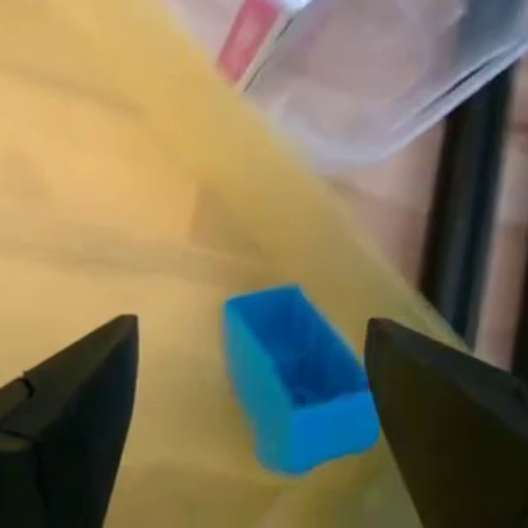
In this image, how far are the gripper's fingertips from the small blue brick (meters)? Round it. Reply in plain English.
I estimate 0.07 meters.

